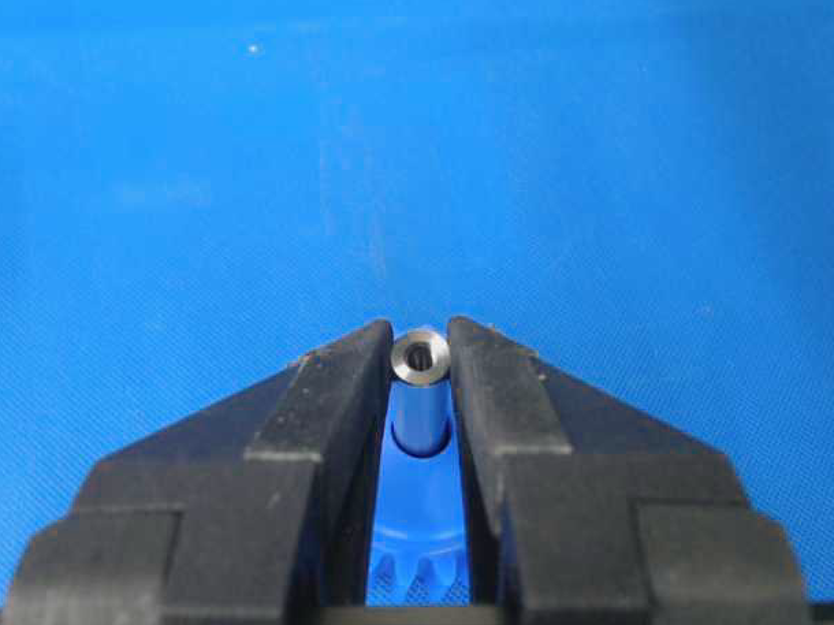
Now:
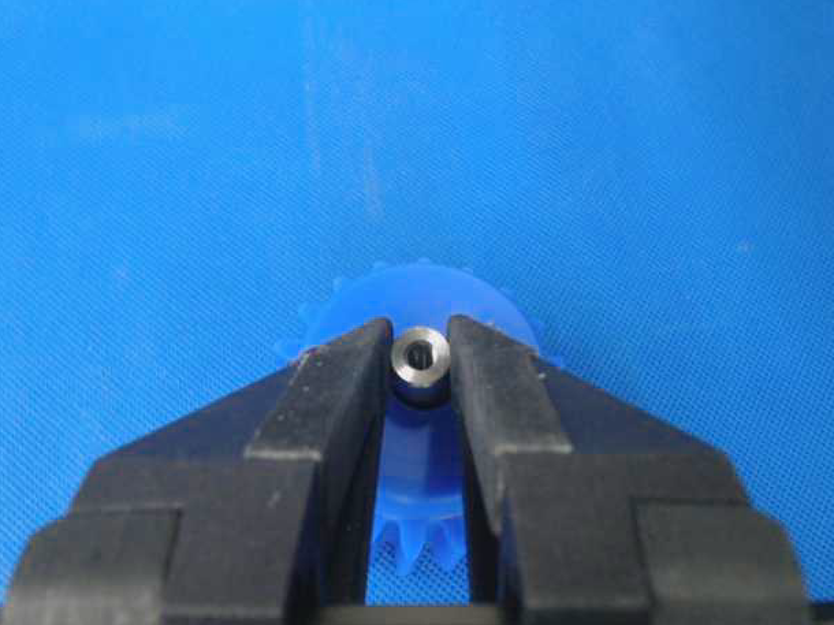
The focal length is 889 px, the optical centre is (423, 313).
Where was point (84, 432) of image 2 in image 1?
hidden
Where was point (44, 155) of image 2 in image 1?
[88, 220]
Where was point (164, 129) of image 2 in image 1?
[195, 198]
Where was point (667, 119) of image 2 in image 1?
[641, 193]
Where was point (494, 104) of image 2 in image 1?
[486, 179]
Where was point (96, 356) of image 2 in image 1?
[132, 399]
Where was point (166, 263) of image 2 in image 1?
[195, 317]
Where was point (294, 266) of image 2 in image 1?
[308, 320]
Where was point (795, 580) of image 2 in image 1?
on the gripper
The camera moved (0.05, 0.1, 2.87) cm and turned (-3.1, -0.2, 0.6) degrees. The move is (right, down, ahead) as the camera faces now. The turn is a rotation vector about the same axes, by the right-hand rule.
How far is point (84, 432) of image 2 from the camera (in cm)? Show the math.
Same point in image 1: hidden, so can't triangulate
Depth: about 20.2 cm
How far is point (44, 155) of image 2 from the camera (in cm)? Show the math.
Same point in image 1: (88, 220)
Lens distortion: small
Without the rotation = (88, 220) rotated by (3.1, 0.2, -0.6) degrees = (88, 175)
Disparity in x = 88 - 44 = 44 px
Pixels from centre = 88 - 423 = -335 px
Depth = (focal length * move right - pixels from centre * move ahead) / disparity = (889 * 0.05 - (-335) * 2.87) / 44 = (44.45 - (-961.45)) / 44 = 1005.9 / 44 = 22.9 cm
